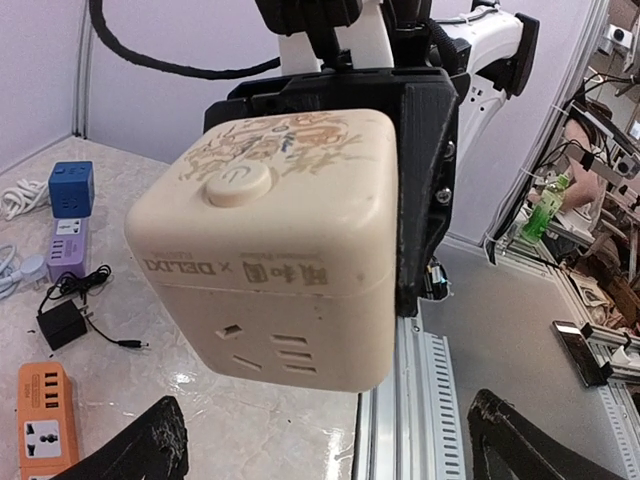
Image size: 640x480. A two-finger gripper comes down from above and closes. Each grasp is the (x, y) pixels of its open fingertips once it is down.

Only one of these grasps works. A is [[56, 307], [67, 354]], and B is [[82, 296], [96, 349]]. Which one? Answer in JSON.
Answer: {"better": "A", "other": "slips"}

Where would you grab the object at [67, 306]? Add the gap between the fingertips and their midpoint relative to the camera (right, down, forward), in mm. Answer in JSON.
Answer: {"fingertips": [[34, 337], [91, 320]], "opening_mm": 73, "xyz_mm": [-280, 96, 305]}

